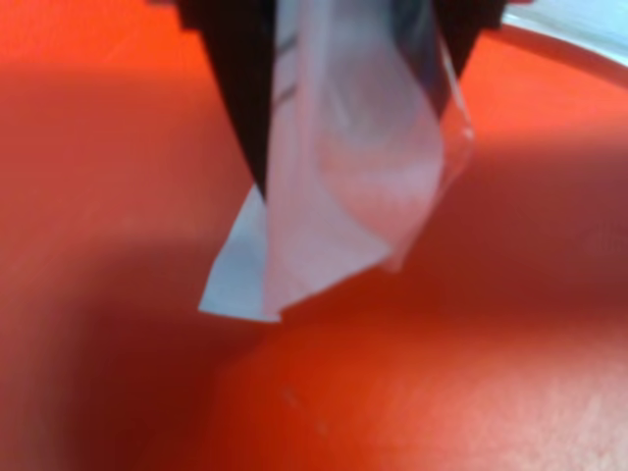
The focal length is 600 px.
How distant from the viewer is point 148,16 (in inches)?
5.85

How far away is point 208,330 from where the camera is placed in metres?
0.104

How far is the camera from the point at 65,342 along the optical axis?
4.17 inches

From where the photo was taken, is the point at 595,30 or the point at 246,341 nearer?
the point at 246,341

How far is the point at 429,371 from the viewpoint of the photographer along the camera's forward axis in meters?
0.097

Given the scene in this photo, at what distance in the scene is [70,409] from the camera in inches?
3.92

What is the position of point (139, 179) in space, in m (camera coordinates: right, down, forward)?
(-0.036, -0.010, 0.123)

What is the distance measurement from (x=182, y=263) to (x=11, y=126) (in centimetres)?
5.7

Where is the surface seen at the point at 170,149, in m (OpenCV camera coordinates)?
(-0.030, -0.017, 0.127)

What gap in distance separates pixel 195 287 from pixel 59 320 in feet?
0.082

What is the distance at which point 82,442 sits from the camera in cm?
9.7

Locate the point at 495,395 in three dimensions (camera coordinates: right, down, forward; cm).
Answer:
(2.8, 2.6, 9.4)

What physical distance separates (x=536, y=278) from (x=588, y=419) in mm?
24

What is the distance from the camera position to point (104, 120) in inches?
5.23

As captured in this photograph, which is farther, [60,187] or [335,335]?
[60,187]

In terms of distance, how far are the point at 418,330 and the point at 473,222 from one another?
2.4 cm

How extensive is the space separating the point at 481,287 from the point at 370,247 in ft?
0.066

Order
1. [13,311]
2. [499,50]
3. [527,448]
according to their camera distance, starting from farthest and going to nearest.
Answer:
[499,50], [13,311], [527,448]

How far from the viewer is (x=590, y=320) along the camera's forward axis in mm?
99

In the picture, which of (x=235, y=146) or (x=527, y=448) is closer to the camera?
(x=527, y=448)

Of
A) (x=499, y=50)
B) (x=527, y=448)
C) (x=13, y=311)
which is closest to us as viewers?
(x=527, y=448)

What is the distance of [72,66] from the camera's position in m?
0.142

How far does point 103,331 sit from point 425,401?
0.186 ft
